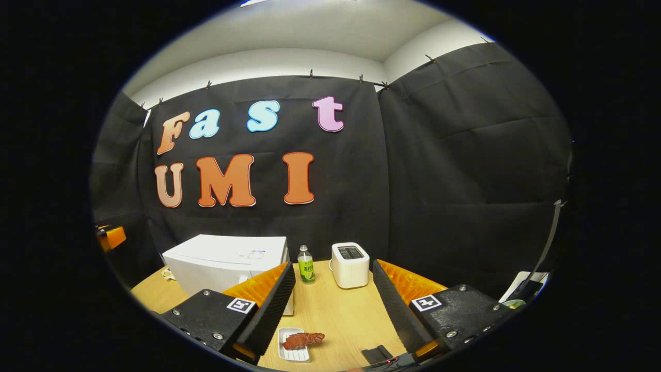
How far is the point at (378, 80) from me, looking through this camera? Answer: 110.6 centimetres
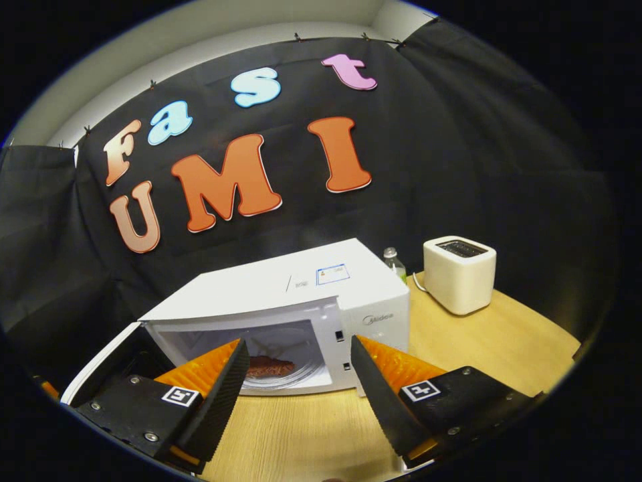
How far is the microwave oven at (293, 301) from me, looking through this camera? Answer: 25.9 centimetres
